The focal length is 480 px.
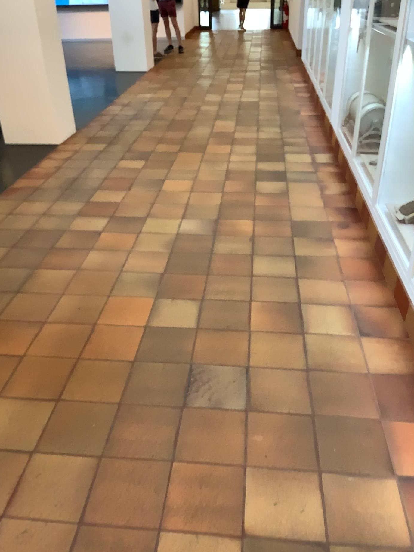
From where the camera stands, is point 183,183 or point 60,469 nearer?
point 60,469

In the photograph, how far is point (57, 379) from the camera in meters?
2.06

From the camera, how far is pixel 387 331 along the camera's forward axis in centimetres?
228

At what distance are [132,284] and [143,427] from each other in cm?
101

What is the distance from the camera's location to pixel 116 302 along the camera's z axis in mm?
2532

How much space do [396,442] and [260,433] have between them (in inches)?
19.1

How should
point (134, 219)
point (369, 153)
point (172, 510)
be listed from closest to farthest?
point (172, 510), point (134, 219), point (369, 153)

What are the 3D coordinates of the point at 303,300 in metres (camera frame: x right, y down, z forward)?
(0.50, 0.13, 2.52)

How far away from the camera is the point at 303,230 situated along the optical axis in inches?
127

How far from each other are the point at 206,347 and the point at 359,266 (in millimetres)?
1134

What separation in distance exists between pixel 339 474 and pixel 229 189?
8.51 feet

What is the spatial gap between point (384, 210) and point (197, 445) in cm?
197

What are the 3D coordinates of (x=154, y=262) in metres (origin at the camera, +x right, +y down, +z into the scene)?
(-0.31, -0.08, 2.89)

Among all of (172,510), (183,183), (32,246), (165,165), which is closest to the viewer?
(172,510)

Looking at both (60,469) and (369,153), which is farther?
(369,153)

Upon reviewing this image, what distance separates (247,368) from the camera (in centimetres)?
209

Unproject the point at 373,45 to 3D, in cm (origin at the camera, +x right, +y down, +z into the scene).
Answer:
(118, -164, 339)

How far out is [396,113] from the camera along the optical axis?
110 inches

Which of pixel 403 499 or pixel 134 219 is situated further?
pixel 134 219

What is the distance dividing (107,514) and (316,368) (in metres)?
1.02

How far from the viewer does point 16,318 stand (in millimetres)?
2426

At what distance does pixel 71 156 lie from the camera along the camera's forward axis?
186 inches

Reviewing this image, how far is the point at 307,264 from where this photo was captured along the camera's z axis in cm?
284
